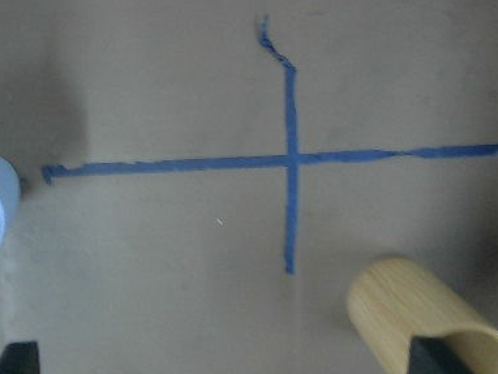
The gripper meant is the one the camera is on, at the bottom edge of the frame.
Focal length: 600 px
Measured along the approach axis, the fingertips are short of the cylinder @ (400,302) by 280 millimeters.
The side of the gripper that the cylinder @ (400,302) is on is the right.
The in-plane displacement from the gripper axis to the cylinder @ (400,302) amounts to 154 millimeters to the right and 94 millimeters down.
